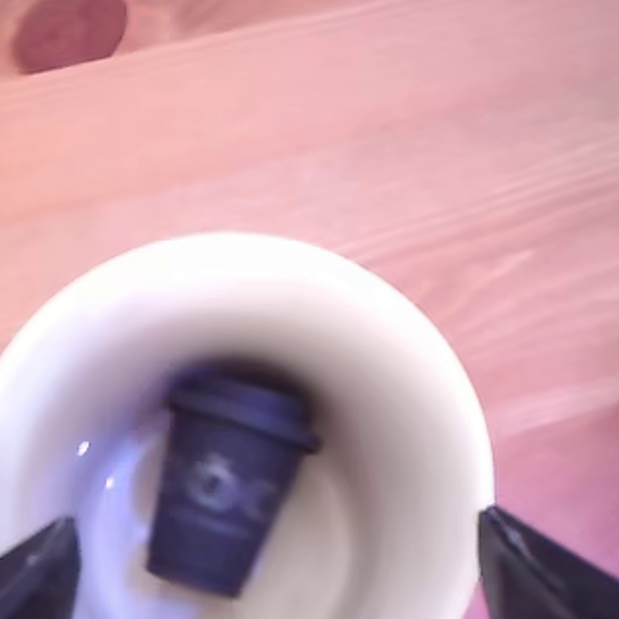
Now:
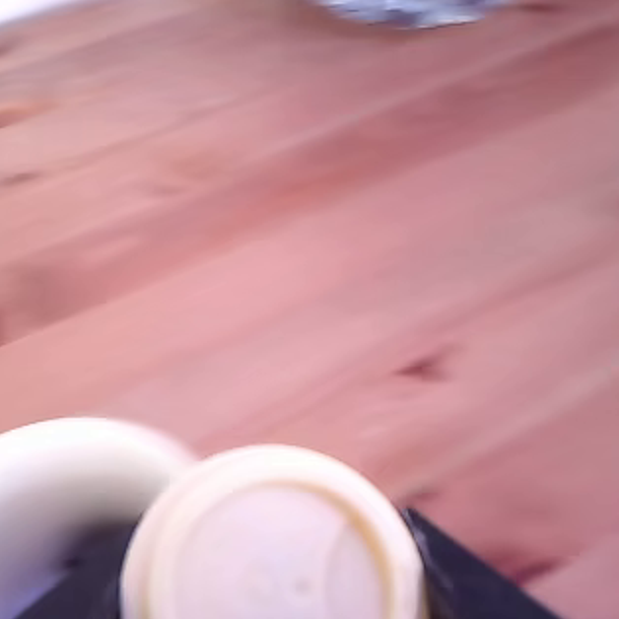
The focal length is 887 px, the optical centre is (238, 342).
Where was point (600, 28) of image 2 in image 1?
out of view
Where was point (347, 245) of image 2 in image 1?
out of view
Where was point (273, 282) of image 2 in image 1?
[519, 38]
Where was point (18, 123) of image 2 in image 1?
out of view
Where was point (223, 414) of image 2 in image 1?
[422, 222]
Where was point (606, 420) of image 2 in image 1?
out of view
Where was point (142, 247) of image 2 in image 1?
out of view
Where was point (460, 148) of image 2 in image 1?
out of view
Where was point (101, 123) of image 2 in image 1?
out of view
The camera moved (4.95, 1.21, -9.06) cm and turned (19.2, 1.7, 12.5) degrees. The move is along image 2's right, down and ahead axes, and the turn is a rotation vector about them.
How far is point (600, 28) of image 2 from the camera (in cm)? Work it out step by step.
In image 1: out of view, so can't triangulate
Depth ~ 49.1 cm
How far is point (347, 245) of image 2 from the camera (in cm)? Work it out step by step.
In image 1: out of view, so can't triangulate
Depth ~ 39.2 cm
